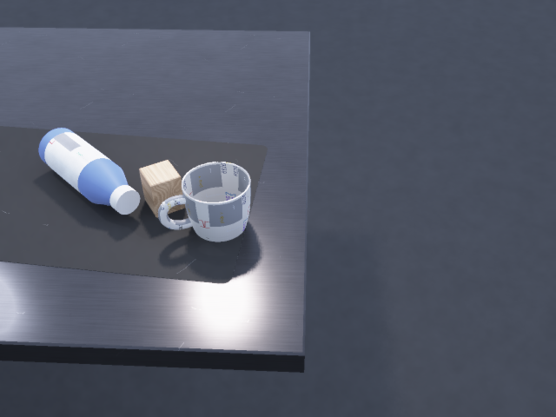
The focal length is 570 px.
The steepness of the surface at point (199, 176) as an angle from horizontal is 88 deg.
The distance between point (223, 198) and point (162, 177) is 7.3 centimetres.
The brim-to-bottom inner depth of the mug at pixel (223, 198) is 5.4 centimetres.
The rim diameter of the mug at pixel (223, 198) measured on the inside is 6.9 centimetres.
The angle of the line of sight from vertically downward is 50 deg.
